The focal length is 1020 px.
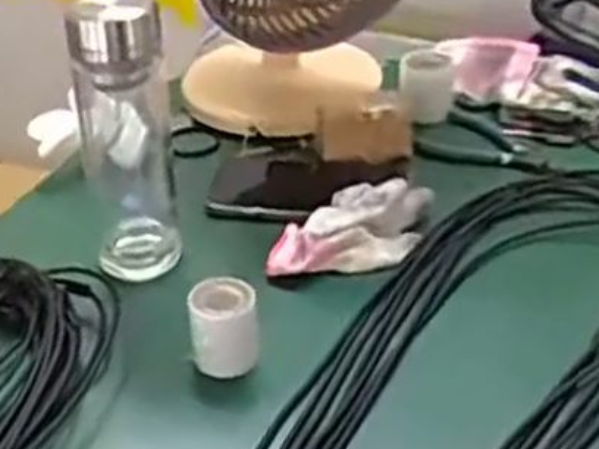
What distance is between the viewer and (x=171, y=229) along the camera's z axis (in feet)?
2.557

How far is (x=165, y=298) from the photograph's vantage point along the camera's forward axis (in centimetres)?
76.2

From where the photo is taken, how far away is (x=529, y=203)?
817 millimetres

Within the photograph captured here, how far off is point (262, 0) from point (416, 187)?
21.1cm

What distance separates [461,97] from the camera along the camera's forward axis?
0.953m

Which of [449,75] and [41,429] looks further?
[449,75]

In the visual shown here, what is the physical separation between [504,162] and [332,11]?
0.191 metres

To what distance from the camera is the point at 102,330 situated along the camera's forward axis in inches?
28.01

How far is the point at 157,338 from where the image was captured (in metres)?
0.762

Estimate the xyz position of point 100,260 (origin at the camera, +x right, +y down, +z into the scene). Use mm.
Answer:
(-149, 27, 756)

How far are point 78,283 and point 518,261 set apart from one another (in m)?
0.321

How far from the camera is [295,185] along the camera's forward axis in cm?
88.6

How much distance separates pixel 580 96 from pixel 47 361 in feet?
1.724

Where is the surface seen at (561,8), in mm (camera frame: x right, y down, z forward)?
(237, -199, 993)

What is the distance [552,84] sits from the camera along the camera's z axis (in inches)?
36.76

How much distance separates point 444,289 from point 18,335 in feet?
0.999

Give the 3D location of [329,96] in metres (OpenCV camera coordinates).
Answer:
(0.024, -0.110, 0.892)

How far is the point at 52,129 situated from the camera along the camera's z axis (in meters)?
0.848

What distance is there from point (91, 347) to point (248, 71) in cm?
34.9
